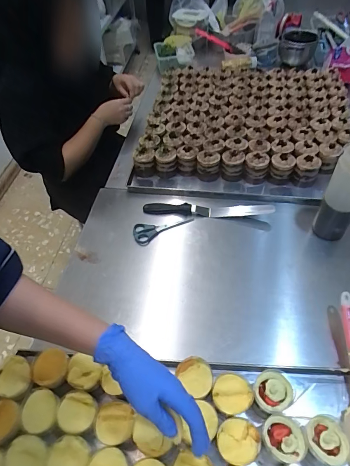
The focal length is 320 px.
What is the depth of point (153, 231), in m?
0.76
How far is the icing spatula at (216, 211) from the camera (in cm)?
79.4
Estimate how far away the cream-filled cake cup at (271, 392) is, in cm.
50.4
